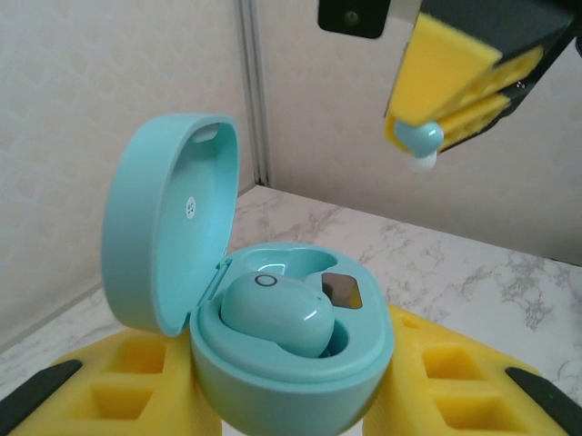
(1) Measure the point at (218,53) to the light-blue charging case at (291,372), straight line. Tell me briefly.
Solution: Roughly 78.1 cm in a straight line.
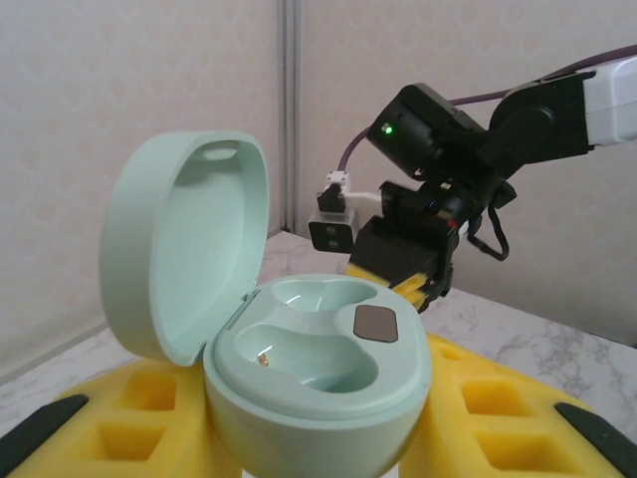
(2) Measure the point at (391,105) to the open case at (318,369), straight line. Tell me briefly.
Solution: Roughly 31.5 cm in a straight line.
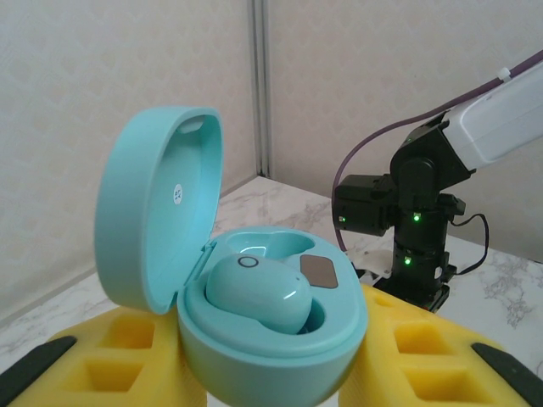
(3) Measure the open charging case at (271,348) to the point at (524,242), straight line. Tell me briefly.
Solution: Roughly 76.6 cm in a straight line.
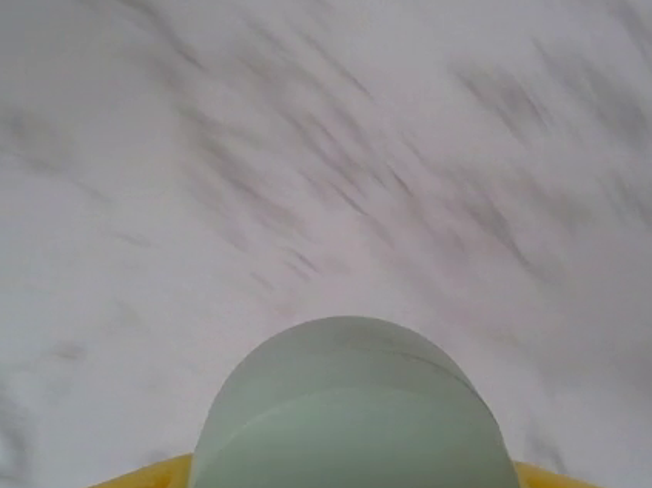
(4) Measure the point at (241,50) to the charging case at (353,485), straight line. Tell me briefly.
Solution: Roughly 38.2 cm in a straight line.
